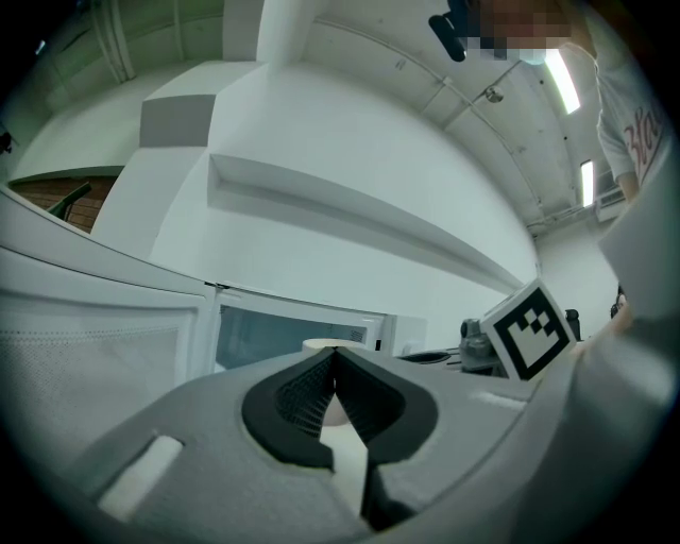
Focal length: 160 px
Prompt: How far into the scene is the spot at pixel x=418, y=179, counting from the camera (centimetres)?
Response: Its depth is about 79.8 centimetres.

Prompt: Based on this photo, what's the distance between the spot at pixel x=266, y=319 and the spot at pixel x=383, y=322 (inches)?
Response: Roughly 14.7 inches.

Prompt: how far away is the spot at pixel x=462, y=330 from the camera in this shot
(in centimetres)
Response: About 14.0 centimetres.

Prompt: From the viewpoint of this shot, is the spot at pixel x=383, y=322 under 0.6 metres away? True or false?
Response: True.

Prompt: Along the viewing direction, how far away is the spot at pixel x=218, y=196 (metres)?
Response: That's 0.574 metres.

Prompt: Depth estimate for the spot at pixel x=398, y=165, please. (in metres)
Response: Depth: 0.765 metres.

